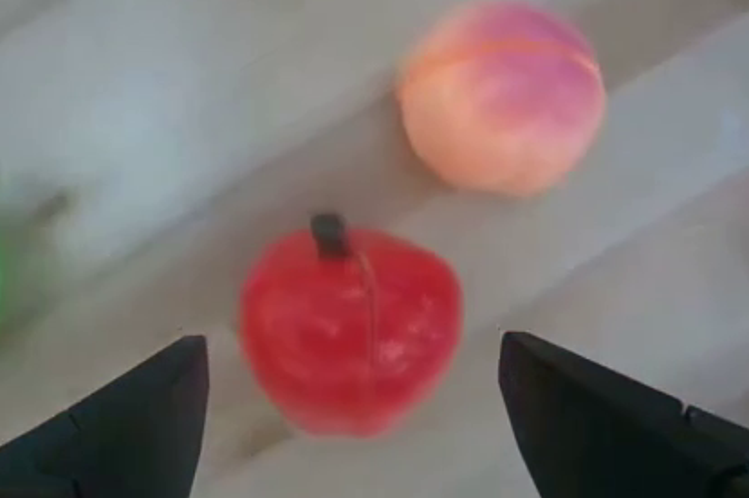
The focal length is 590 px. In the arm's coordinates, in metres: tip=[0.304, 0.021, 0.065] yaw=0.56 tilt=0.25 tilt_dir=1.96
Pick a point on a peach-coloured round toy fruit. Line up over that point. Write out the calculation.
Peach-coloured round toy fruit: at (504, 94)
Spot straight below the gripper: (338, 319)
Offset right in the picture ≈ 0.042 m
Offset up in the picture ≈ 0.054 m
Picture right, in the arm's axes = (cos(yaw), sin(yaw)) = (cos(0.56), sin(0.56)) = (0.847, 0.531)
Picture up, in the arm's axes = (-sin(yaw), cos(yaw)) = (-0.531, 0.847)
Move = offset right × picture right + offset up × picture up = 0.042 × (0.847, 0.531) + 0.054 × (-0.531, 0.847) = (0.007, 0.068) m
Goal = tip + move = (0.304, 0.021) + (0.007, 0.068) = (0.311, 0.089) m
Length of the move = √(0.007² + 0.068²) = 0.068 m
Already lined up (within 0.02 m)? 0.068 ≥ 0.02, so no
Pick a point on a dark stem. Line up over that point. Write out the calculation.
Dark stem: at (331, 237)
Spot straight below the gripper: (338, 319)
Offset right in the picture ≈ -0.001 m
Offset up in the picture ≈ 0.019 m
Picture right, in the arm's axes = (cos(yaw), sin(yaw)) = (cos(0.56), sin(0.56)) = (0.847, 0.531)
Picture up, in the arm's axes = (-sin(yaw), cos(yaw)) = (-0.531, 0.847)
Move = offset right × picture right + offset up × picture up = -0.001 × (0.847, 0.531) + 0.019 × (-0.531, 0.847) = (-0.011, 0.016) m
Goal = tip + move = (0.304, 0.021) + (-0.011, 0.016) = (0.293, 0.037) m
Length of the move = √((-0.011)² + 0.016²) = 0.019 m
Already lined up (within 0.02 m)? 0.019 < 0.02, so yes
